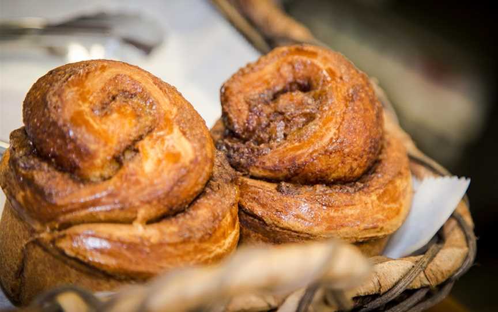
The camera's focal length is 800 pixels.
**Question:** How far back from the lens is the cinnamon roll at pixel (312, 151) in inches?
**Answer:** 11.9 inches

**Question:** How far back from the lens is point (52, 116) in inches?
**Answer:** 10.6 inches

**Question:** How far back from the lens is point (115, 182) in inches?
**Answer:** 10.5 inches

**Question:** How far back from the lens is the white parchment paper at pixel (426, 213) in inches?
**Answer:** 13.4 inches

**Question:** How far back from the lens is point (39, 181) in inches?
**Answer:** 10.4 inches

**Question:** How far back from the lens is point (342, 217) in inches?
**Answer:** 11.9 inches

